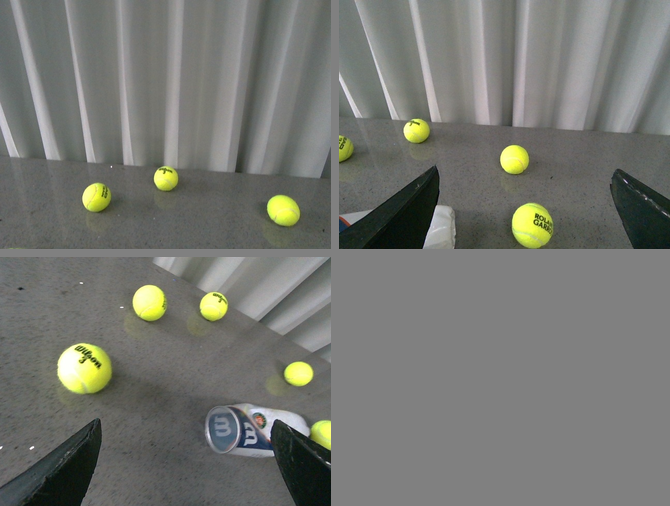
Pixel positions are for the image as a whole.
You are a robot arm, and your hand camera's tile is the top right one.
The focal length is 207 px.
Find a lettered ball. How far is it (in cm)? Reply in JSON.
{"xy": [531, 224], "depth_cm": 31.8}
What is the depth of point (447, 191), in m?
0.449
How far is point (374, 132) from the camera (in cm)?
66.0
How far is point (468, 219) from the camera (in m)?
0.390
